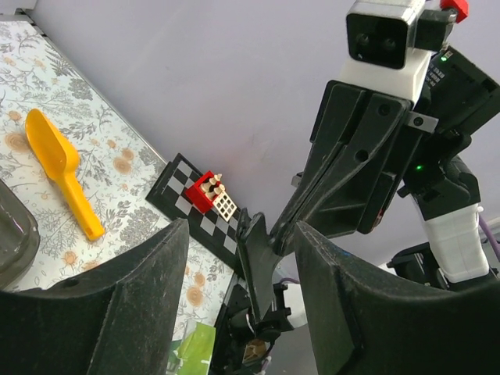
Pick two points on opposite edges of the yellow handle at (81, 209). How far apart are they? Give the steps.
True span ≈ 11.2 cm
Edges: (64, 175), (97, 238)
Span in pixels = √((97 - 64)² + (238 - 175)²) = 71 px
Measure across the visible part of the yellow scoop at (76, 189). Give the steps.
True span ≈ 22.9 cm
Edges: (31, 110), (102, 234)
Span in pixels = √((102 - 31)² + (234 - 110)²) = 143 px
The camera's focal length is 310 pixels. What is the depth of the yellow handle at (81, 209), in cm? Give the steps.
Depth = focal length · true span / span in pixels = 310 · 11.2 / 71 = 48.9 cm
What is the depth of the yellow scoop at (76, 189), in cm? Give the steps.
Depth = focal length · true span / span in pixels = 310 · 22.9 / 143 = 49.6 cm
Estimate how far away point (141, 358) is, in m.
0.083
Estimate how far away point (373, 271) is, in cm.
8.4
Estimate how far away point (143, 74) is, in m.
0.699
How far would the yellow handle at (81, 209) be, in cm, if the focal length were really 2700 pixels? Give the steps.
Depth = focal length · true span / span in pixels = 2700 · 11.2 / 71 = 425.9 cm
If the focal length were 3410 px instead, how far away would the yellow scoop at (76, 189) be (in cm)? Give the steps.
Depth = focal length · true span / span in pixels = 3410 · 22.9 / 143 = 546.1 cm
